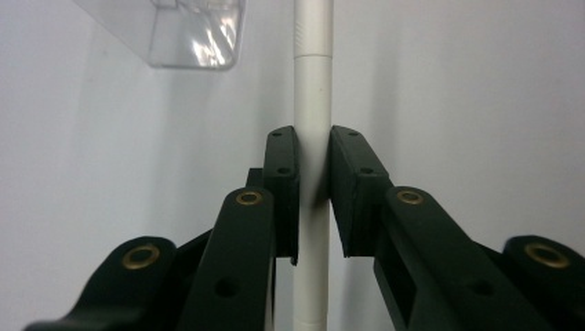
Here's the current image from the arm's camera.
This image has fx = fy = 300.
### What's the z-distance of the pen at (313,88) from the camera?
9.1cm.

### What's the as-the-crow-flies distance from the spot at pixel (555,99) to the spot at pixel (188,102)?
21.2cm.

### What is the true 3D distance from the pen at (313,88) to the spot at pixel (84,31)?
20.1cm.

